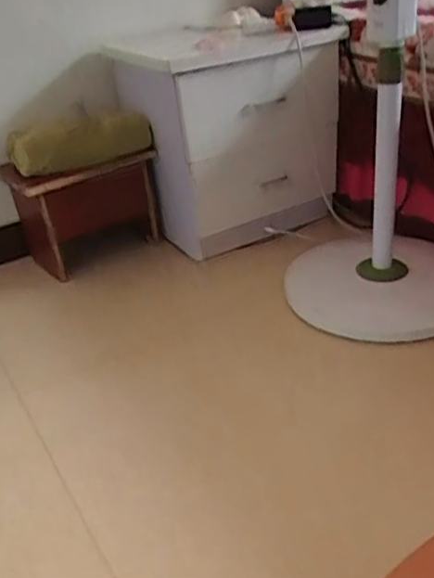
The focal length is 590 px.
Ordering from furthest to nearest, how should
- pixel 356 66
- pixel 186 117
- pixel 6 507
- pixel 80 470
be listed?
pixel 356 66 → pixel 186 117 → pixel 80 470 → pixel 6 507

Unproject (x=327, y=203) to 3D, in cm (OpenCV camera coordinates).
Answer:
(29.9, -22.8, 160.1)

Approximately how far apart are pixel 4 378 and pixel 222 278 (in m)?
0.513

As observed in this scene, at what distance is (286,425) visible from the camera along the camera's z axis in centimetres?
112.0

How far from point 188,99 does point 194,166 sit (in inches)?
6.26

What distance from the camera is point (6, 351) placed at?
4.078 feet

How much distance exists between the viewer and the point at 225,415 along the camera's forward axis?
1.146 meters

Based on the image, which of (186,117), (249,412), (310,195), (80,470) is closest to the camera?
(80,470)

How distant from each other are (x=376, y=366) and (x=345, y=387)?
2.93 inches

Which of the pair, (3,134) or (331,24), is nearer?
(331,24)

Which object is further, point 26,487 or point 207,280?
point 207,280

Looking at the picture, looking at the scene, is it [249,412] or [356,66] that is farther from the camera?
[356,66]

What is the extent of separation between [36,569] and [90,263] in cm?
81.9

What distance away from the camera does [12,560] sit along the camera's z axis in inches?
32.12

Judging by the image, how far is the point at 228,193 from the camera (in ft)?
4.741

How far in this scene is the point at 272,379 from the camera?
3.908ft

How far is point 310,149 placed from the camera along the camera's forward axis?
1.503 meters

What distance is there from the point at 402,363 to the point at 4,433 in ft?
2.469

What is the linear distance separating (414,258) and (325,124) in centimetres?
43.8

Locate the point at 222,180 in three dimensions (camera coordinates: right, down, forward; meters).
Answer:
(0.013, -0.254, 1.411)

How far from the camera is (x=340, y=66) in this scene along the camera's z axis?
1424 mm

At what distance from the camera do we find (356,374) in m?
1.145

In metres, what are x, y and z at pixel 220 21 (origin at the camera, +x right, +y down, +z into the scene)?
(0.009, -0.650, 1.491)
